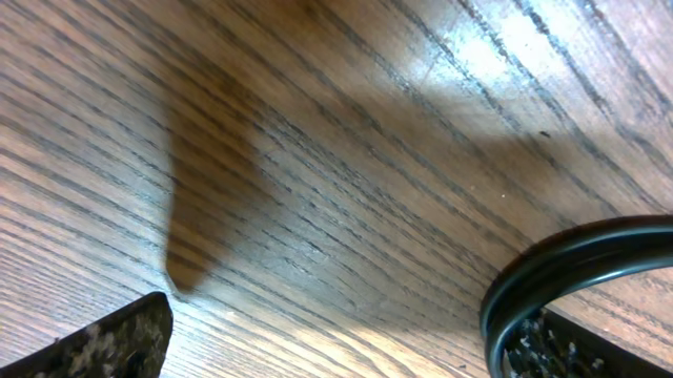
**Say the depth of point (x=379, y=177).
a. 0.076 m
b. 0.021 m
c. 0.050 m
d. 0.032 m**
a. 0.076 m

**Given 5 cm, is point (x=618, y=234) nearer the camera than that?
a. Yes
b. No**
b. No

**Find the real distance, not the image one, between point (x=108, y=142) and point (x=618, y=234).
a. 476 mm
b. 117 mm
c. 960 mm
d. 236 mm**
b. 117 mm

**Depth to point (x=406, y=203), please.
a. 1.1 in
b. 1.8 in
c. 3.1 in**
c. 3.1 in

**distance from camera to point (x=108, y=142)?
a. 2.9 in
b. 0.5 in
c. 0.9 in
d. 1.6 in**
a. 2.9 in

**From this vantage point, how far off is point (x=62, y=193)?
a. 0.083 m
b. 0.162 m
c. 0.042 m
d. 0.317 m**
a. 0.083 m

